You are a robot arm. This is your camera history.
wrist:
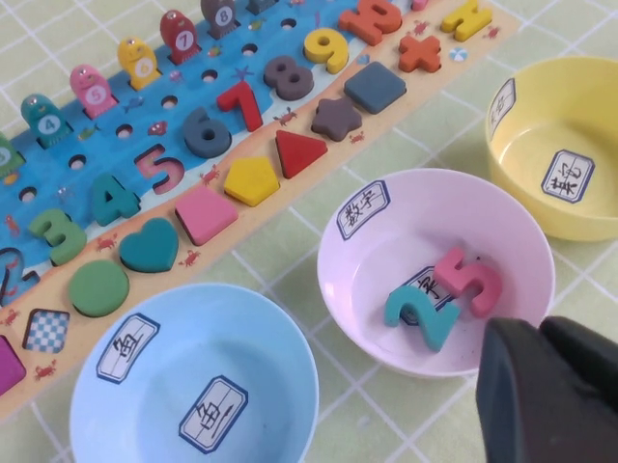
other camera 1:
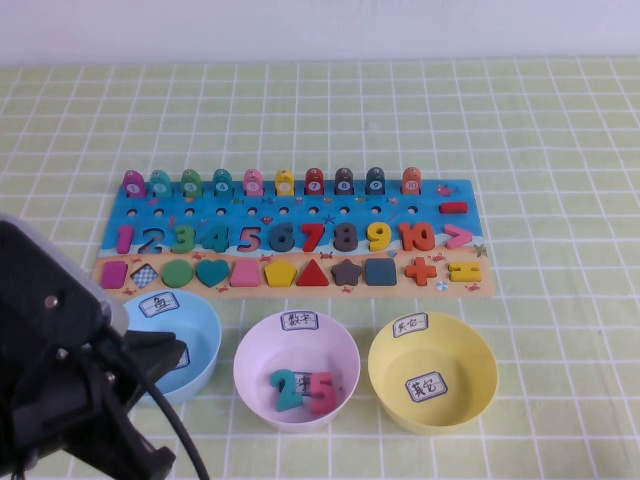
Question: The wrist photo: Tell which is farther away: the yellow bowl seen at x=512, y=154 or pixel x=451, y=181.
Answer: the yellow bowl seen at x=512, y=154

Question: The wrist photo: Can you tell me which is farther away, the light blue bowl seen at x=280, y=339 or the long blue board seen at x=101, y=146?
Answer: the long blue board

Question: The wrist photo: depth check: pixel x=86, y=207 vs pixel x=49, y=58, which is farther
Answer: pixel x=49, y=58

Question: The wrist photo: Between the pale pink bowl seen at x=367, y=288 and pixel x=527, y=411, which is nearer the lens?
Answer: pixel x=527, y=411

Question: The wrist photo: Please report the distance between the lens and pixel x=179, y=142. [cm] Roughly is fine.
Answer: 42cm

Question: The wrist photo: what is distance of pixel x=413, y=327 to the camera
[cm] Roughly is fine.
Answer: 33cm

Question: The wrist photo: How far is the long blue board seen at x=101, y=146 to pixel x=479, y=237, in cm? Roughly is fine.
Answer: 27cm

